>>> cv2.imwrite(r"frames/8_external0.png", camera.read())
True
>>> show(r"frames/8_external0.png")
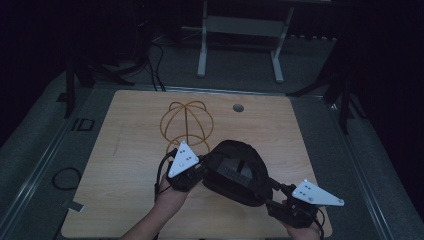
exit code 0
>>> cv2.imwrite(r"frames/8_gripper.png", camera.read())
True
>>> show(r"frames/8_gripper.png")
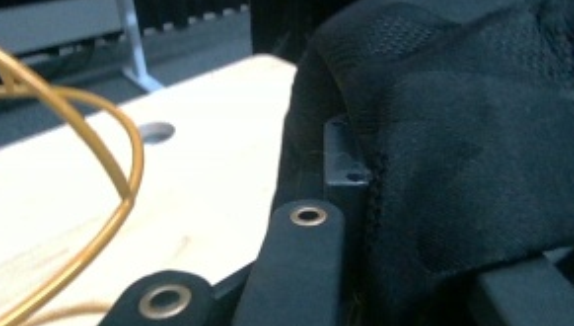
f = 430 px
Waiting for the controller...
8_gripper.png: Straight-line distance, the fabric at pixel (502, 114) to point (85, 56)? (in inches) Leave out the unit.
91.9

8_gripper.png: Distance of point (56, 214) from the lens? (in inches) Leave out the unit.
16.1

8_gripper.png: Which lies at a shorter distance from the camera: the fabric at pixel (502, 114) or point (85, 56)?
fabric at pixel (502, 114)

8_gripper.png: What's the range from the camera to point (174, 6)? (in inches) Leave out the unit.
92.0

